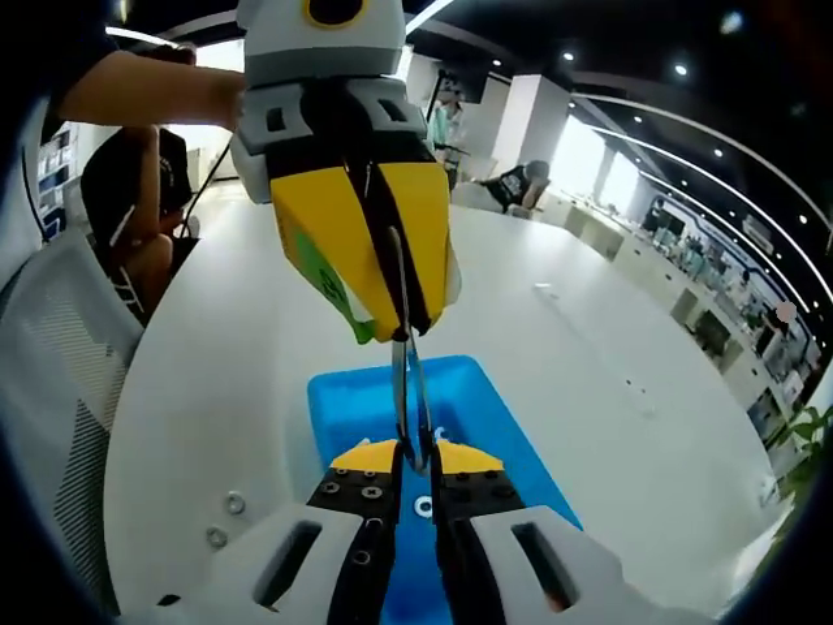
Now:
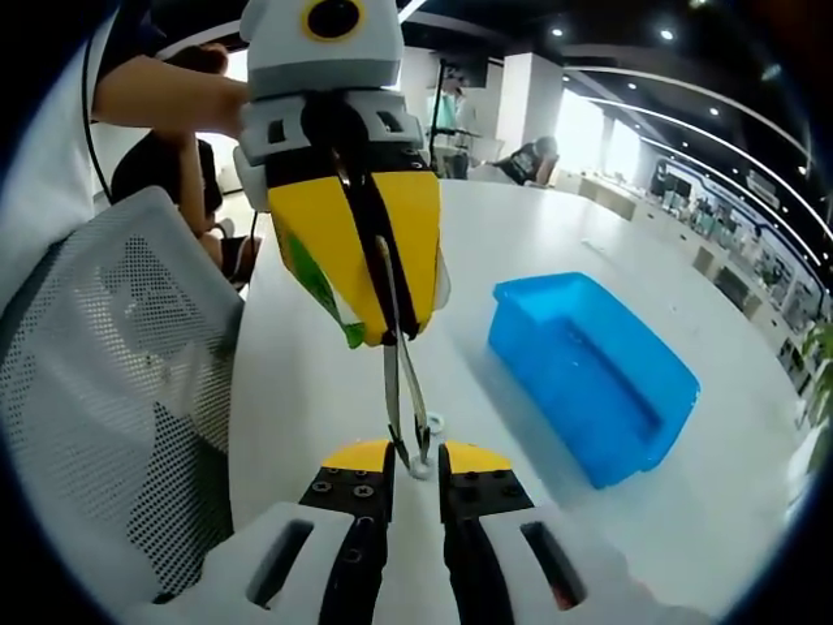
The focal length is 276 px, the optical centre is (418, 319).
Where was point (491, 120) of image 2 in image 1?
[486, 138]
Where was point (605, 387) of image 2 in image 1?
hidden
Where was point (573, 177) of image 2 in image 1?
[563, 204]
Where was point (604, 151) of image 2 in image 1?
[600, 181]
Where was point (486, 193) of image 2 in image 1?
hidden
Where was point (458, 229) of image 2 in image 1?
hidden
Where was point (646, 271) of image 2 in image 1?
[606, 327]
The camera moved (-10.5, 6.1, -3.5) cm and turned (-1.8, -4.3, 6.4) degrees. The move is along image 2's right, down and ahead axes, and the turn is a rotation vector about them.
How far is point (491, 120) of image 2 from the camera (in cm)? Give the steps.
In image 1: (486, 138)
Lens distortion: too large to triangulate
Estimated depth ~ 328.4 cm
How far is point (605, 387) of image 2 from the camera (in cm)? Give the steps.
In image 1: hidden, so can't triangulate
Estimated depth ~ 18.9 cm
